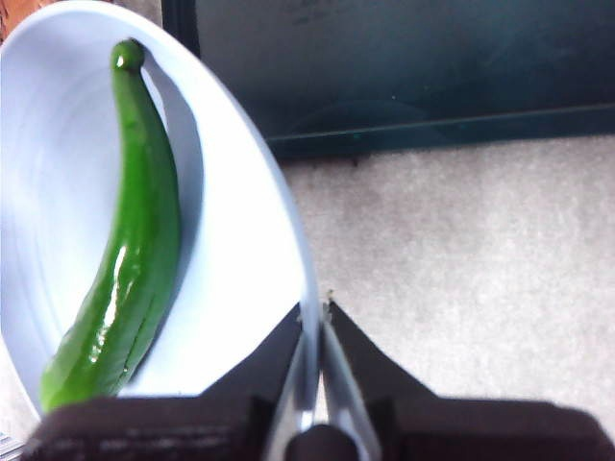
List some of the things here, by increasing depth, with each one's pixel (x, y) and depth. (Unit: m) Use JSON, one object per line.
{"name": "green chili pepper", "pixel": [117, 321], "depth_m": 0.154}
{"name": "black tray", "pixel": [315, 77], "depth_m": 0.218}

